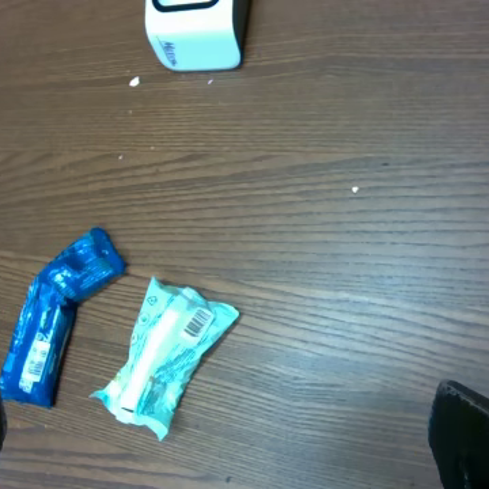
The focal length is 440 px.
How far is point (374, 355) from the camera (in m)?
0.34
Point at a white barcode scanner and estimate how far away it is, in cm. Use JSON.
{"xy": [196, 27], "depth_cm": 40.5}
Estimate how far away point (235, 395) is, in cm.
36.9
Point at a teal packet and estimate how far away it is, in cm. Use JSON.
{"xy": [184, 321], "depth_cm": 36.4}
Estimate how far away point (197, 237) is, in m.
0.42
